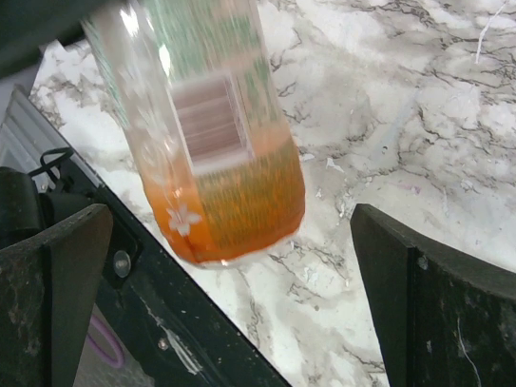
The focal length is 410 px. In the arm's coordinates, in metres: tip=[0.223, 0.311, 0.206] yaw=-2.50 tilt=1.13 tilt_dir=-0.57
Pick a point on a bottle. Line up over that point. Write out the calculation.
Bottle: at (175, 40)
Spot straight below the gripper: (232, 212)
Gap right in the picture ≈ -0.001 m
Gap up in the picture ≈ 0.057 m
Picture right, in the arm's axes = (cos(yaw), sin(yaw)) = (cos(-2.50), sin(-2.50)) = (-0.801, -0.598)
Picture up, in the arm's axes = (-sin(yaw), cos(yaw)) = (0.598, -0.801)
Move = gap right × picture right + gap up × picture up = -0.001 × (-0.801, -0.598) + 0.057 × (0.598, -0.801) = (0.035, -0.045) m
New position = tip + move = (0.223, 0.311) + (0.035, -0.045) = (0.258, 0.266) m
Distance to move = √(0.035² + (-0.045)²) = 0.057 m
Lined up before moving (within 0.02 m)? 0.057 ≥ 0.02, so no
